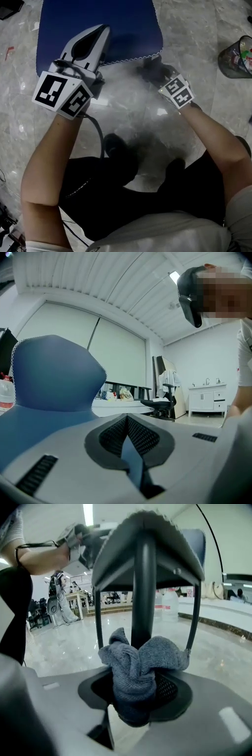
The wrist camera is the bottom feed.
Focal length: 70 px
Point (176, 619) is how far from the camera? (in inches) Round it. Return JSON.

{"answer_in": 41}

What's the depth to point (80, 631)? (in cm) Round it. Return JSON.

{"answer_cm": 103}

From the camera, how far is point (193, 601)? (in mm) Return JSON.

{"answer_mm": 921}

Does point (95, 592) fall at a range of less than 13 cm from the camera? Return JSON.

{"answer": false}

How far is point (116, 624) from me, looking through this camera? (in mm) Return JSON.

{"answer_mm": 1196}

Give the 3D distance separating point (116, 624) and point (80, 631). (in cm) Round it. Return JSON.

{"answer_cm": 56}

